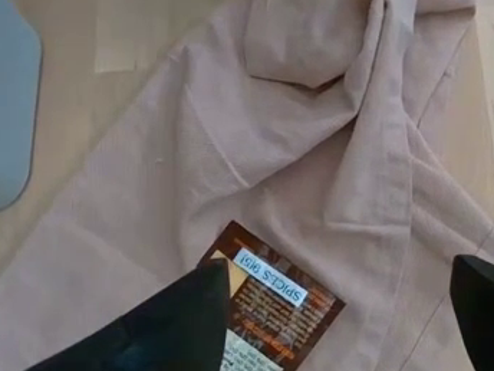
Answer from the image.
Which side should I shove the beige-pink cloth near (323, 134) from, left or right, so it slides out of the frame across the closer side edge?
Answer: left
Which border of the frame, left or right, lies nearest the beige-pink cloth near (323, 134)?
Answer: right
